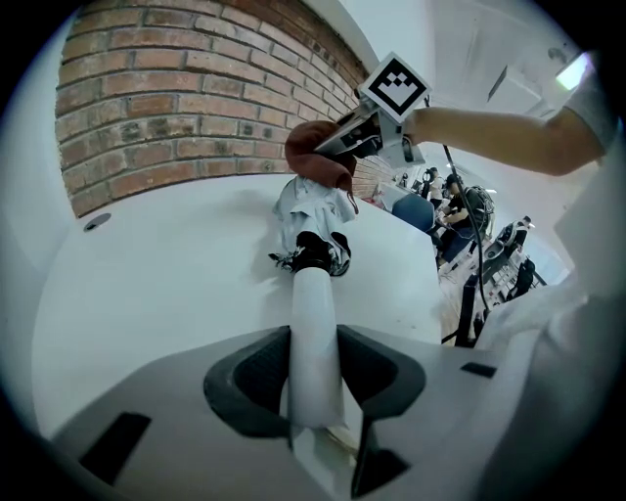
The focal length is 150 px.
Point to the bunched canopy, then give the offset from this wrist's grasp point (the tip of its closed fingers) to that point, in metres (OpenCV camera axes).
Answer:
(311, 210), offset (-0.010, -0.096, 0.042)

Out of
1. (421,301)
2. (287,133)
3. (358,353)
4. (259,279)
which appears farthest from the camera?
(287,133)

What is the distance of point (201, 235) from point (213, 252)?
4.7cm

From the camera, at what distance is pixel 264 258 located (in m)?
0.177

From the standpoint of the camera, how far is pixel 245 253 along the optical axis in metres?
0.175

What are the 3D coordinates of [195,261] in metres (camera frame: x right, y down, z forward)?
(-0.137, 0.012, 0.144)

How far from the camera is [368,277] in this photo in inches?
7.59

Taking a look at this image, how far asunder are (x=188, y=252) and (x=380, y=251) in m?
0.294

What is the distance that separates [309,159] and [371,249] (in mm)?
185

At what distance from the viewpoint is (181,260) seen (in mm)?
139

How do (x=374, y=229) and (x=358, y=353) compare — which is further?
(x=374, y=229)

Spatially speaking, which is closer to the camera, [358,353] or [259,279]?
[358,353]

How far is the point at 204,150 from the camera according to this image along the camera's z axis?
1.023ft

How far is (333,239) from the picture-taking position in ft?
0.454

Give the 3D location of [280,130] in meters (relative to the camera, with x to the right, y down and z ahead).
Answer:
(-0.125, -0.453, 0.458)

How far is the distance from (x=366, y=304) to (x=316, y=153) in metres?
0.241

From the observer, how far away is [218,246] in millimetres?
174

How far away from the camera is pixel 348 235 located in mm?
275
